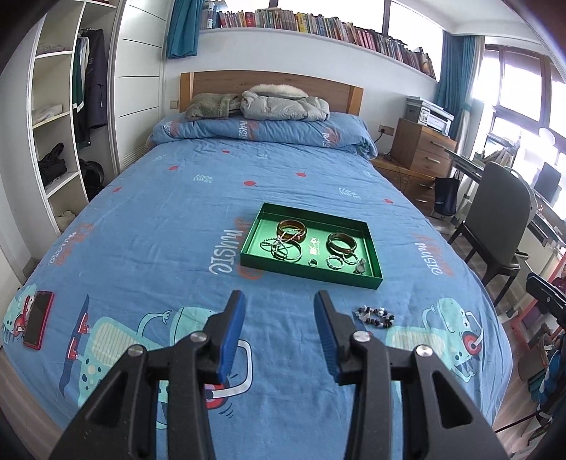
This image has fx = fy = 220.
From the viewpoint of this photo, point (407, 168) is 1.604 m away.
A straight line from point (295, 151) to point (426, 341) would be 1.142 m long.
The distance of point (297, 368) from point (344, 86) is about 1.961 m.
The distance from the camera to point (443, 205) is 1.472 m.
Of point (295, 151) and point (431, 266), the lower depth value goes to point (431, 266).
In this image, the depth of point (426, 341) is roughly 0.327 m.
The z-distance from the camera to point (344, 86) is 1.456 m.
Point (297, 368) is at a depth of 0.293 m.
